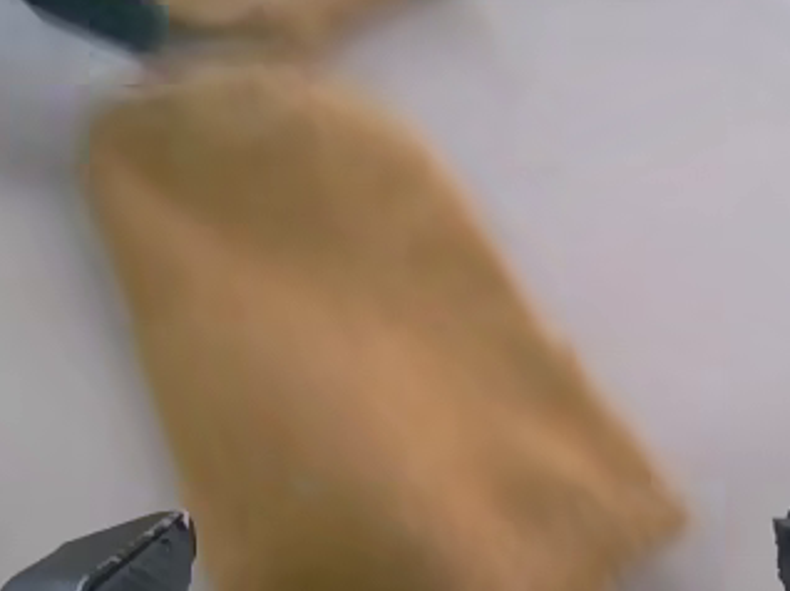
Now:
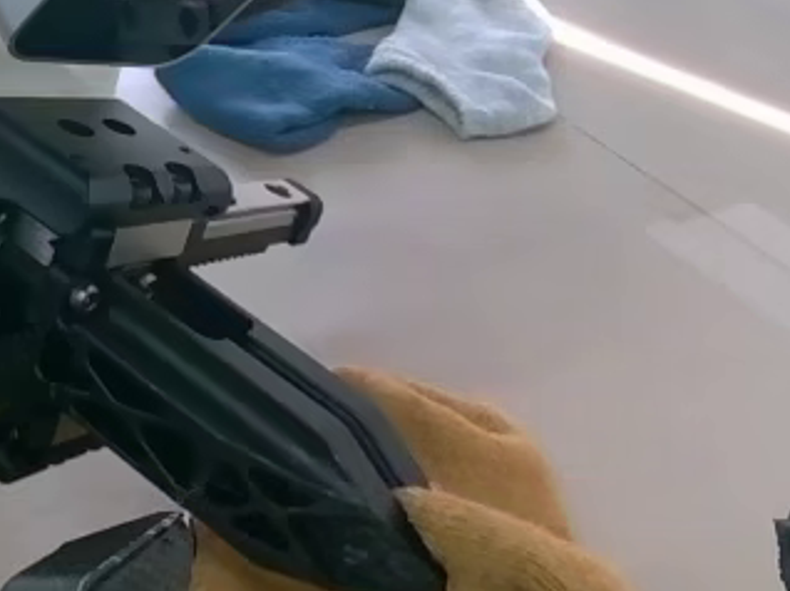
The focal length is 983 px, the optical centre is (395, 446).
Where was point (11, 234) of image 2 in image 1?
out of view
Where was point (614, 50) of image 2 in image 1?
out of view
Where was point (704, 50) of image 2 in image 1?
out of view
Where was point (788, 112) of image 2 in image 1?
out of view
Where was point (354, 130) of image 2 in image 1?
out of view
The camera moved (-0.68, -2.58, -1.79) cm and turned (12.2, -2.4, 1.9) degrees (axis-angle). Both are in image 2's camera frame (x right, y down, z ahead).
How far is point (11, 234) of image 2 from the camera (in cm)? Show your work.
In image 1: out of view, so can't triangulate
Depth ≈ 15.7 cm
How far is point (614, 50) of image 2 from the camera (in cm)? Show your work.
In image 1: out of view, so can't triangulate
Depth ≈ 50.6 cm
